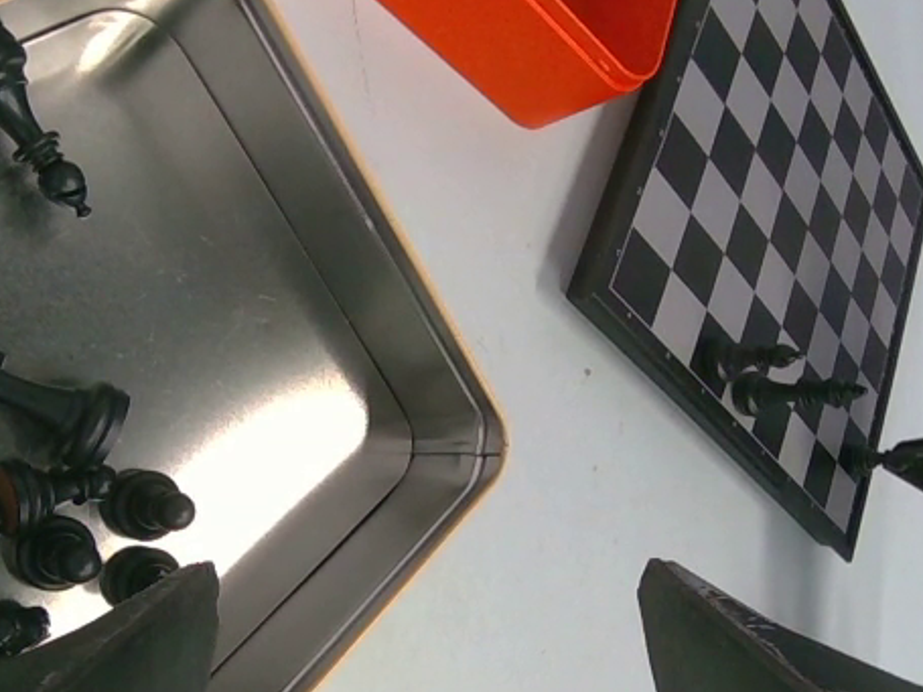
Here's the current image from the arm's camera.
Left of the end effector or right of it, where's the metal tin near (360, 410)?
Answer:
Left, that's it.
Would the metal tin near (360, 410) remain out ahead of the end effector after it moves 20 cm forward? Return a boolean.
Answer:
False
